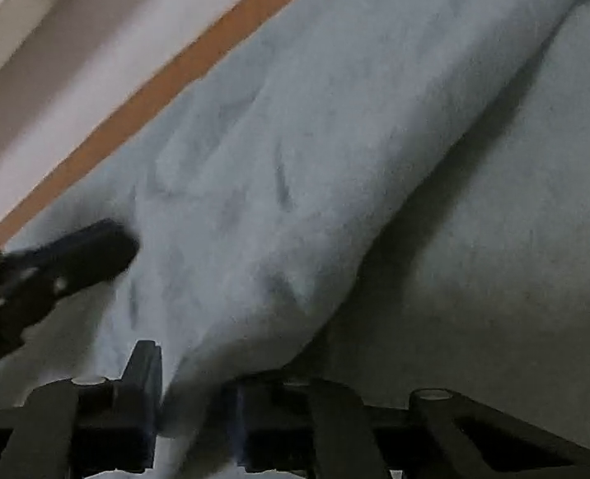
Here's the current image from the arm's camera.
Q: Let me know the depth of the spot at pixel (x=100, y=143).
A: 17.0 inches.
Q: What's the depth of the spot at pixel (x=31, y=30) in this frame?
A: 13.7 inches.
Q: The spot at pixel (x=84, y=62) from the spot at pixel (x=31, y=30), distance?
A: 2.5 inches.
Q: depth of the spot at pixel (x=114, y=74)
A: 16.4 inches.
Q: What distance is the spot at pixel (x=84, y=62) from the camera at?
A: 16.1 inches.
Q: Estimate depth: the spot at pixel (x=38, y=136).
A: 17.8 inches.
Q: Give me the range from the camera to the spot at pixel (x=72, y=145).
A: 18.1 inches.
